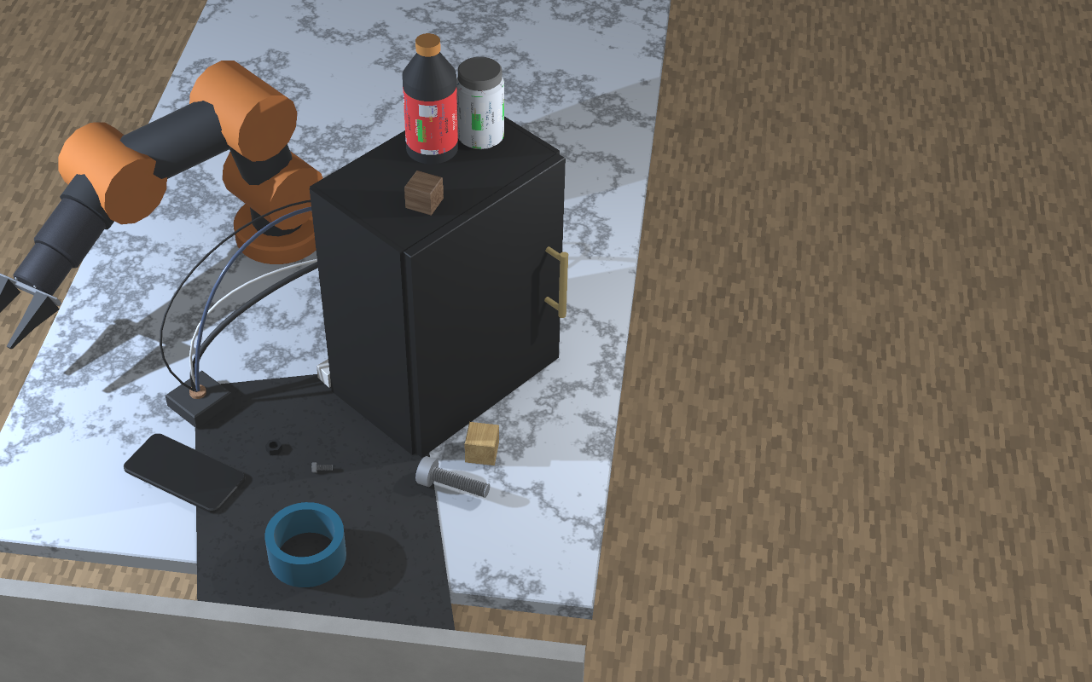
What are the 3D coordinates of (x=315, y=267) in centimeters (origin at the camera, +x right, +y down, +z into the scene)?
(-31.5, -10.1, 224.6)

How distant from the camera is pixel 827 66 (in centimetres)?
406.9

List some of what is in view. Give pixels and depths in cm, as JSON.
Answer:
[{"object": "jar", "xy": [480, 102], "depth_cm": 203.9}]

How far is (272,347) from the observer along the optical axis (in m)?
2.36

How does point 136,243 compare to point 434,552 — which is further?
point 136,243

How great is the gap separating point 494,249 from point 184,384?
491 mm

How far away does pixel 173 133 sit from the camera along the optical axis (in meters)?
2.28

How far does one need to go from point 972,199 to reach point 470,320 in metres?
1.94

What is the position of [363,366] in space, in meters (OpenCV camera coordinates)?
(-0.244, 0.034, 2.188)

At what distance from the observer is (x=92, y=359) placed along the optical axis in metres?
2.34

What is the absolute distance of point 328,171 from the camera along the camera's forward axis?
8.664ft

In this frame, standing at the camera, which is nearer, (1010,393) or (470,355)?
(470,355)

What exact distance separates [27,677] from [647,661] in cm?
132.4

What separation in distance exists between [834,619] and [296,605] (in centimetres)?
120.0

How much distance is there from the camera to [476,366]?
219.5cm

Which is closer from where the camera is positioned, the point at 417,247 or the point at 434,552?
the point at 417,247

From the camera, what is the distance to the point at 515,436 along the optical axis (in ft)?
7.39

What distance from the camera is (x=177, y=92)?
2.78 meters
